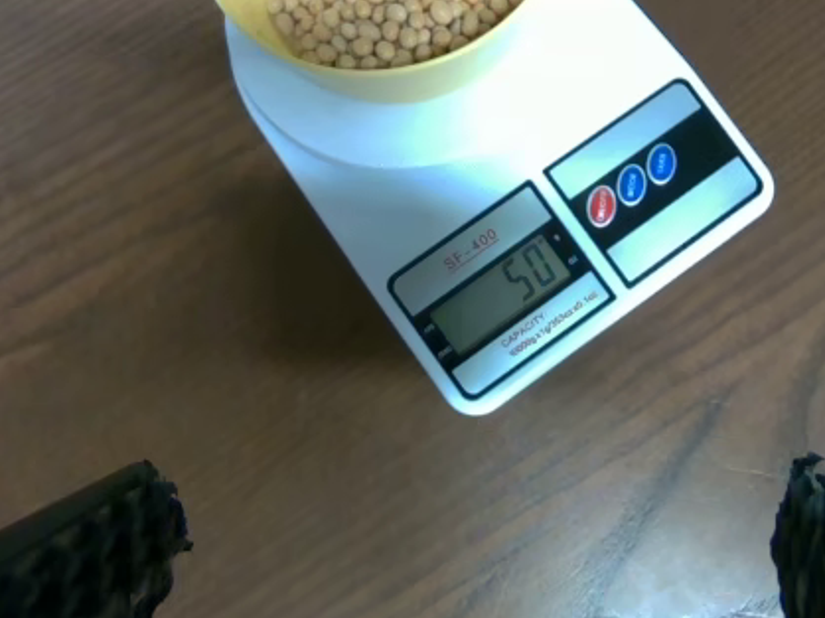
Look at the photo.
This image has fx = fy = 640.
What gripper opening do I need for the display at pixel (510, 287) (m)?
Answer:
About 0.020 meters.
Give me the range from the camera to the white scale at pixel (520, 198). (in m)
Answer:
About 0.243 meters.
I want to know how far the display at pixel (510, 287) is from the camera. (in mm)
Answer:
About 240 millimeters.
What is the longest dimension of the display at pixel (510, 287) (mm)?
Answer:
About 51 millimeters.
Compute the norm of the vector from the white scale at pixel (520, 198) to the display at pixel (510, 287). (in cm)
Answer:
About 3.4 centimeters.
